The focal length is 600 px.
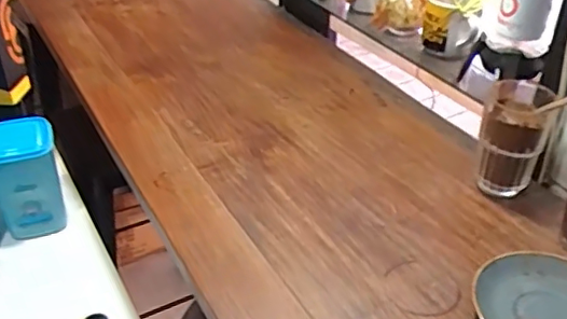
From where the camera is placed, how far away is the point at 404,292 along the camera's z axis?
1.894 feet

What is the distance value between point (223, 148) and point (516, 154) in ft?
1.175

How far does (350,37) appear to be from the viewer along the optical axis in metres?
1.205

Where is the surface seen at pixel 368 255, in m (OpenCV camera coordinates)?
(0.088, 0.100, 0.619)

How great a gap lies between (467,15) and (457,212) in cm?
30.2

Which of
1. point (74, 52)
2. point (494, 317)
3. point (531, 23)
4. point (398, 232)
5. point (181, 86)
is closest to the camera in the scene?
point (494, 317)

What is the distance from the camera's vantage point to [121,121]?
2.692 ft

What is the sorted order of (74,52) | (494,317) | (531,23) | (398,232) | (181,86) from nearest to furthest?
(494,317) < (398,232) < (531,23) < (181,86) < (74,52)

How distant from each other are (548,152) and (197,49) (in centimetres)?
60.1

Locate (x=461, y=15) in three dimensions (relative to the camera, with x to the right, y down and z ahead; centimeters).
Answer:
(24.4, -19.6, 82.8)

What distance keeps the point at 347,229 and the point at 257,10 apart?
65.1 cm

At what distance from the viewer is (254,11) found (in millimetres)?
1185

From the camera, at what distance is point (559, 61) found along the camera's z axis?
2.211 ft

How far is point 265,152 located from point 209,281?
209mm

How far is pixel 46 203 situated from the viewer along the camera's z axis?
844 millimetres

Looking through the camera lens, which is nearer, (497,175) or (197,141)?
(497,175)

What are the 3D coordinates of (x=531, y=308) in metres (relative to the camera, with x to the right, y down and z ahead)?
(0.232, 0.139, 0.551)

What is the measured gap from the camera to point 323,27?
121.6 centimetres

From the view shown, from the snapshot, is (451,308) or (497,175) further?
(497,175)

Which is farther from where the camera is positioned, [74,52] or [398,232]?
[74,52]

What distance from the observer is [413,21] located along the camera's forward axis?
90.8 cm

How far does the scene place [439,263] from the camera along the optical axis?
0.599 metres

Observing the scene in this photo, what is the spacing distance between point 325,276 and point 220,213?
0.146 m
